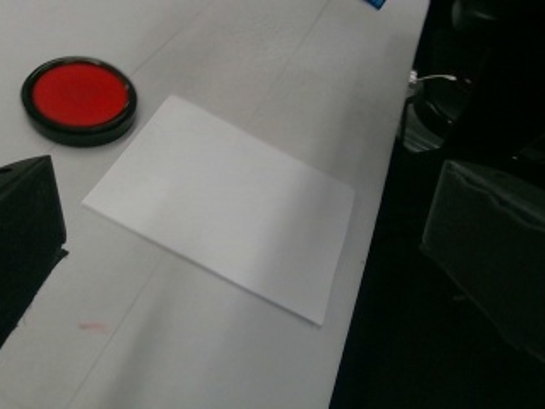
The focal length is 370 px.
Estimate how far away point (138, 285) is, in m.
0.189
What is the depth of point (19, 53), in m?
0.253
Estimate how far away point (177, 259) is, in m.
0.201
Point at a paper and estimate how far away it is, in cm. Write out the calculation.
Location: (200, 188)
Edge pixels: (126, 148), (338, 258)
Size in the image = sqrt((338 - 126)**2 + (258 - 148)**2) = 239 px
Physical size ~ 14.7 cm
Depth = focal length * physical size / size in the image = 370 * 14.7 / 239 = 22.8 cm
